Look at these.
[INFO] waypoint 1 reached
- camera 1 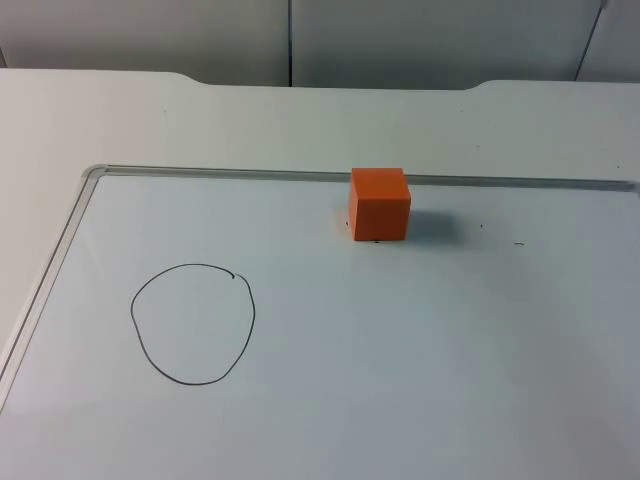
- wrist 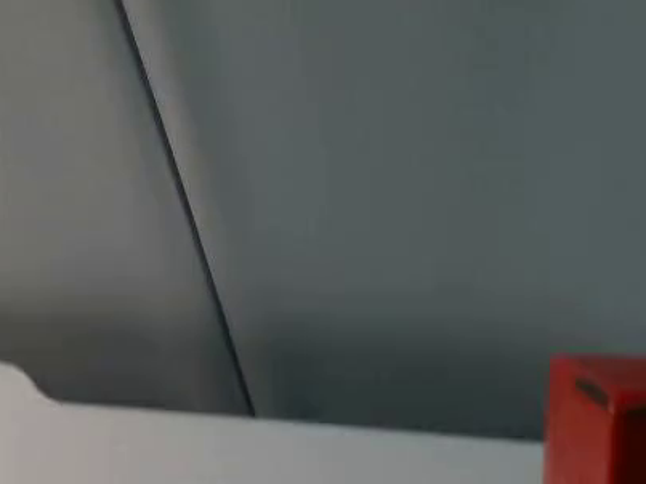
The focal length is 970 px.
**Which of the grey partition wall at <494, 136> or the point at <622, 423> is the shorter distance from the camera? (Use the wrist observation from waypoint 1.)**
the point at <622, 423>

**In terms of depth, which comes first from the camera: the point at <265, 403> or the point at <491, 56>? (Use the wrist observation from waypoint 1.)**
the point at <491, 56>

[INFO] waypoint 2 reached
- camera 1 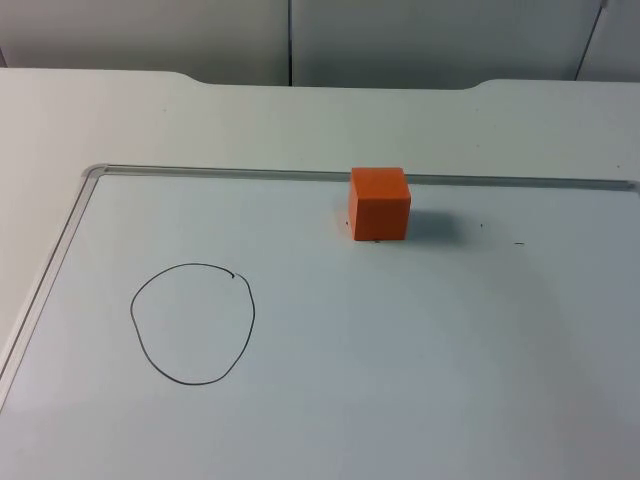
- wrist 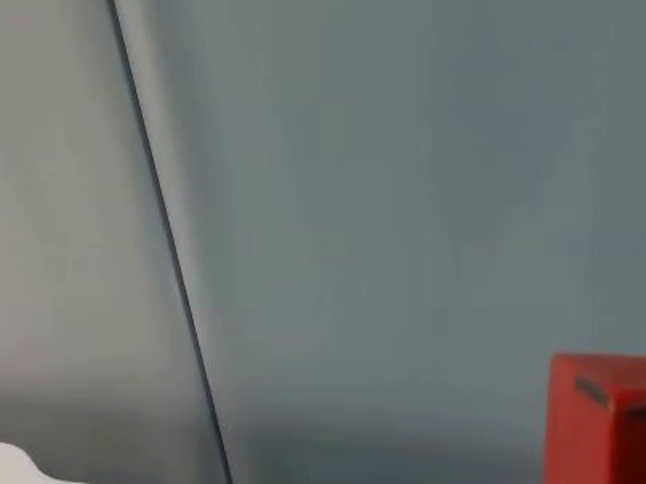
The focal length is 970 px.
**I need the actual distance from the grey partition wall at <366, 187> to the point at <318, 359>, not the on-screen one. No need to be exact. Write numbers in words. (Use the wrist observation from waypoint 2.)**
sixteen centimetres

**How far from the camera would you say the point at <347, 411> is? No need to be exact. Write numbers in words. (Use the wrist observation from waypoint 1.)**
seventy-three centimetres

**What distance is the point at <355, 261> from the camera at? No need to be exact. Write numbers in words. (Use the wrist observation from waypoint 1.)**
sixty-three centimetres

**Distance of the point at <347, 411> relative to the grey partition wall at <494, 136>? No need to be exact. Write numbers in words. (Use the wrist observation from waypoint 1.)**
twenty-eight centimetres

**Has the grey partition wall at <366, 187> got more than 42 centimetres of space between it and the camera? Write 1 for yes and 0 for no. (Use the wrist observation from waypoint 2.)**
1

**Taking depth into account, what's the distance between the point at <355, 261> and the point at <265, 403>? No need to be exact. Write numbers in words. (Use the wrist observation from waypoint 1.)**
eighteen centimetres

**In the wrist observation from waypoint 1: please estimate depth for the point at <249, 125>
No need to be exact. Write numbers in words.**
fifty-seven centimetres

